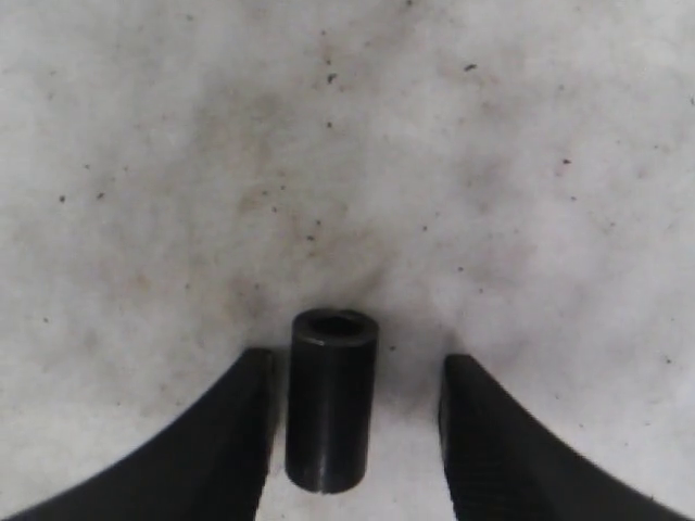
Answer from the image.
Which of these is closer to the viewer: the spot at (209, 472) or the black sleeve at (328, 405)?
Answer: the spot at (209, 472)
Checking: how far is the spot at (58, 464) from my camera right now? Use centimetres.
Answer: about 12.1 cm
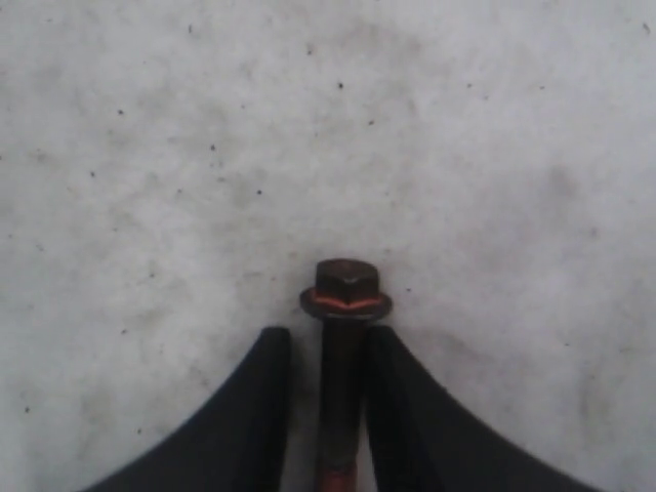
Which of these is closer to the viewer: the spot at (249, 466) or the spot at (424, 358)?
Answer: the spot at (249, 466)
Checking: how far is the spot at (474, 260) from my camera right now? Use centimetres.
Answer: about 11.9 cm
